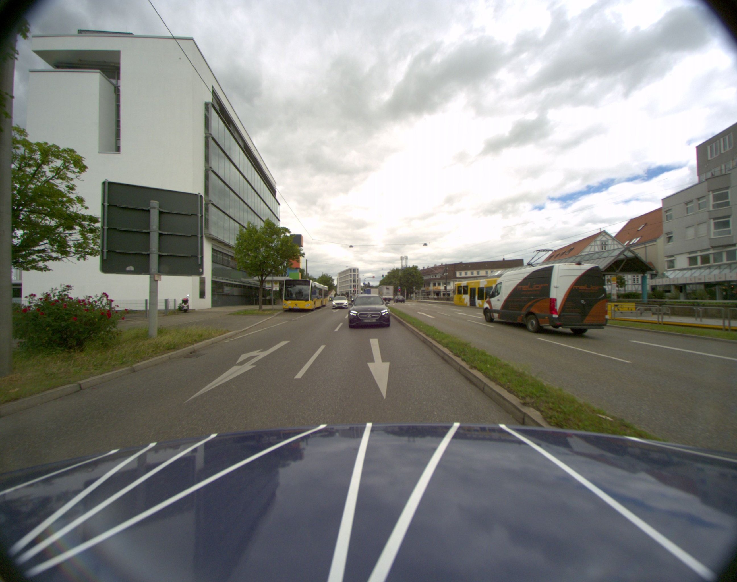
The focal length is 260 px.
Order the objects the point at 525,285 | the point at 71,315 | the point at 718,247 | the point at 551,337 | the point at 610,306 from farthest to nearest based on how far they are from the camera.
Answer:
1. the point at 718,247
2. the point at 525,285
3. the point at 551,337
4. the point at 610,306
5. the point at 71,315

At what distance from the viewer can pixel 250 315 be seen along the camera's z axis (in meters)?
19.4

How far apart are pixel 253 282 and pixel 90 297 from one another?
18.0 meters

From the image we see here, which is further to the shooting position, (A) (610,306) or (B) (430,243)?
(B) (430,243)

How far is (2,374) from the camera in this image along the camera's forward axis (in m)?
4.44

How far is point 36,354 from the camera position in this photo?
602cm

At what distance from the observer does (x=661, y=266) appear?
4064 cm

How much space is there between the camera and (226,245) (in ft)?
92.5

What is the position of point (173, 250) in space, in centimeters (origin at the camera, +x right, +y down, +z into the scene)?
(-693, -154, 910)

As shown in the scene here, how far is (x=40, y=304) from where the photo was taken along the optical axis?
20.3 feet

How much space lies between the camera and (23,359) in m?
5.79

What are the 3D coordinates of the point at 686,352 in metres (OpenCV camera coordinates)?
(9.26, 1.71, 7.57)

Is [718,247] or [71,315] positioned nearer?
[71,315]

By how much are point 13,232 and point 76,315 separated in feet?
26.9

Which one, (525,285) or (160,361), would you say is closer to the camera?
(160,361)

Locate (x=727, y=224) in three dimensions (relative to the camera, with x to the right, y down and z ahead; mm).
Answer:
(37756, -7296, 27362)

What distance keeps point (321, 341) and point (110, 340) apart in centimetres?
573

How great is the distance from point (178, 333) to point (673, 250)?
1993 inches

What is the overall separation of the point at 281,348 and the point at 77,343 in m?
4.70

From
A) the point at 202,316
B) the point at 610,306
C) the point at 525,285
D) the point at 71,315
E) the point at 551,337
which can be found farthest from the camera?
the point at 202,316

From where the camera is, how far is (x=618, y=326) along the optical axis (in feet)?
25.7

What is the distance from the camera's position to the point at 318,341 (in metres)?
9.35

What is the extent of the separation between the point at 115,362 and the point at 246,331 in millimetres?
5634
